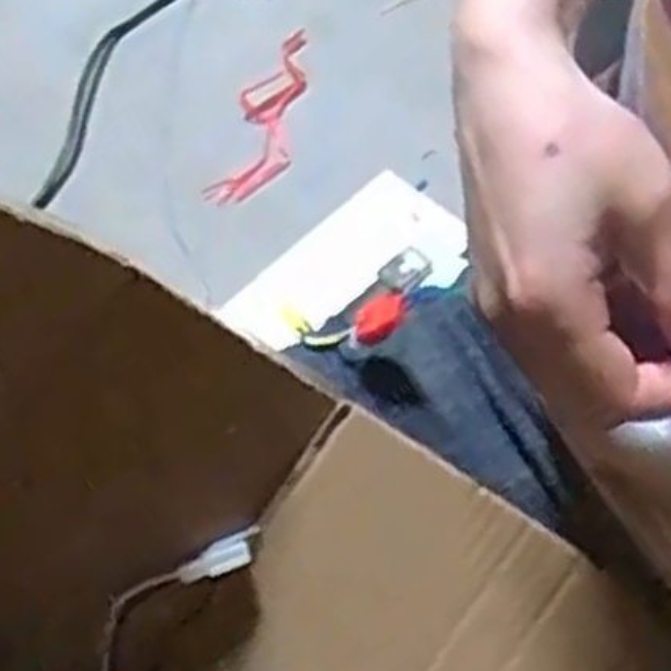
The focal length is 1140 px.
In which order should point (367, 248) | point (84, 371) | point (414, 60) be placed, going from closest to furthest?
point (84, 371)
point (367, 248)
point (414, 60)

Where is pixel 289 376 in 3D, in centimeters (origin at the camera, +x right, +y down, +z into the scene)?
(-1.9, 1.6, 46.6)

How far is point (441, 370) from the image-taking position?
51.2 centimetres

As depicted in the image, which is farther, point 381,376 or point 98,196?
point 98,196

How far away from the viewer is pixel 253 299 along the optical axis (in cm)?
80.8

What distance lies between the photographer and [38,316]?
0.408 metres

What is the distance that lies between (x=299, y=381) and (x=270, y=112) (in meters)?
0.672

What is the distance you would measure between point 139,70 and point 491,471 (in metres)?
0.741

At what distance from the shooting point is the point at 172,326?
1.434 feet

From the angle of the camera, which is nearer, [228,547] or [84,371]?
[84,371]

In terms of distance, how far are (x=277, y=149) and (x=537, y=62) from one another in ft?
2.559

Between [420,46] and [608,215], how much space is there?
2.884ft

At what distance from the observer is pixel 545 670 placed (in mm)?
486

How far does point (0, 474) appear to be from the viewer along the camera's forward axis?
43.0 cm

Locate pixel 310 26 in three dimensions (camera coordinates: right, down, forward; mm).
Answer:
(-26, -320, 1164)

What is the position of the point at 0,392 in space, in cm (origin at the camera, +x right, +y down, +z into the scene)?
(-12.2, 2.1, 41.6)

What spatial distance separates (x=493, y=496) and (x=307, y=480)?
77mm

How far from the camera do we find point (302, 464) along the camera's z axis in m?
0.481

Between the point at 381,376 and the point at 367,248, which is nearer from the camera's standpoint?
the point at 381,376

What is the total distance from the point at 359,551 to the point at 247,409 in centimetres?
7.9

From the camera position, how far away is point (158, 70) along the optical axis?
43.46 inches

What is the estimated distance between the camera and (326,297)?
0.803 m

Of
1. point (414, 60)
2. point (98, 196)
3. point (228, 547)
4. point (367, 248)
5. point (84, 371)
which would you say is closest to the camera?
point (84, 371)
